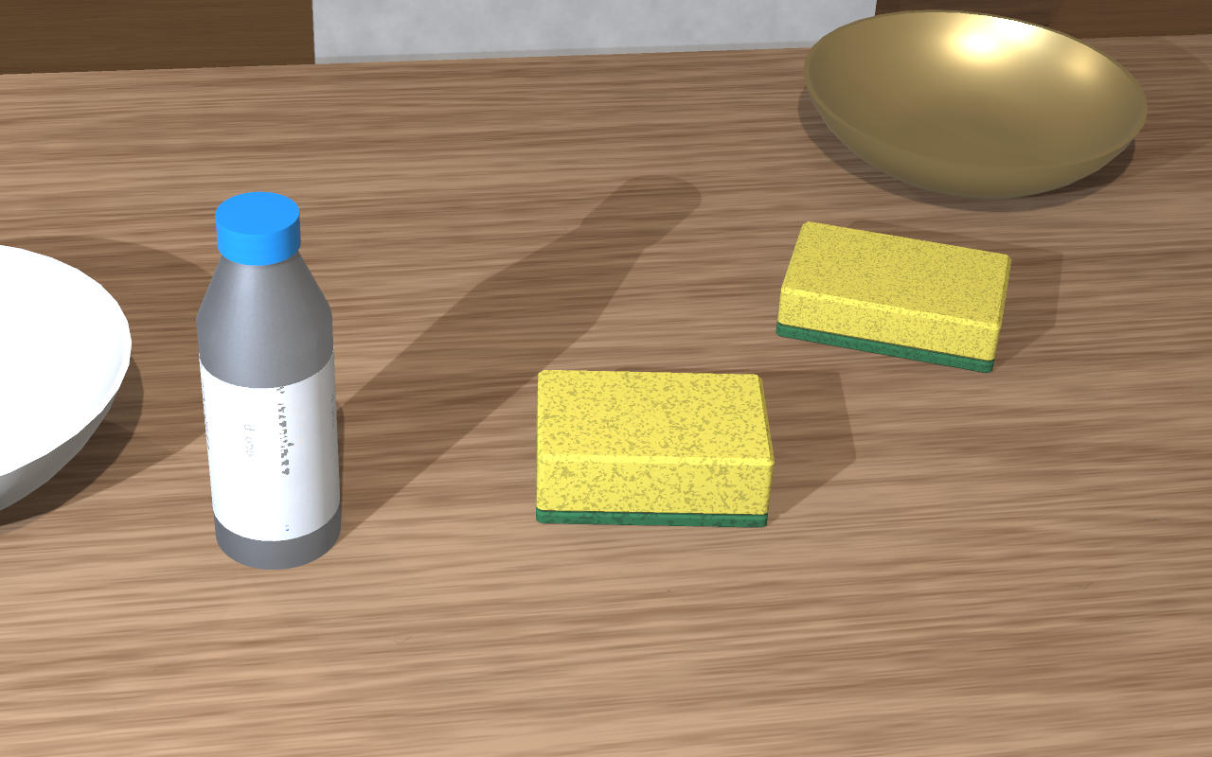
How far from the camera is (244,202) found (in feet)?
2.354

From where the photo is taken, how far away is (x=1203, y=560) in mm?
809

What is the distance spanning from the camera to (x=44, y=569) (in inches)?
30.42

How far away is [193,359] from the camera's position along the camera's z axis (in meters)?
0.891

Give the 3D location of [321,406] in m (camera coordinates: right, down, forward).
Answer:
(-0.108, 0.011, 0.747)

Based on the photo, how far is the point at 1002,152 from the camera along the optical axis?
107.5 centimetres

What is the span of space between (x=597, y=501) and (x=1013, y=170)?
31.2 cm

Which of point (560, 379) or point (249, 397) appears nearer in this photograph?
point (249, 397)

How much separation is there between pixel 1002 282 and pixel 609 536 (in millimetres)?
246

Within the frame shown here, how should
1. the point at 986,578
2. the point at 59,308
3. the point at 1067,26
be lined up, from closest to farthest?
1. the point at 986,578
2. the point at 59,308
3. the point at 1067,26

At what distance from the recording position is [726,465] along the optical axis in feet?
2.599

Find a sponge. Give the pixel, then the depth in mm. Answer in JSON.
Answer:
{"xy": [895, 296], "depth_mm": 911}

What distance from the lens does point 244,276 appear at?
0.711m

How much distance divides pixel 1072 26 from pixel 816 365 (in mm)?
1868

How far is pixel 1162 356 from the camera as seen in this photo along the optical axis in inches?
36.58

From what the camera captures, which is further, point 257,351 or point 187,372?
point 187,372

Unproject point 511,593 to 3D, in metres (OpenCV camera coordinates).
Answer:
(-0.037, 0.085, 0.774)

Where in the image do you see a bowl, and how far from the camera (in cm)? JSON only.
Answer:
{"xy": [972, 101], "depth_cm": 111.6}

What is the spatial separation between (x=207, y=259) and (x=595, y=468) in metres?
0.269
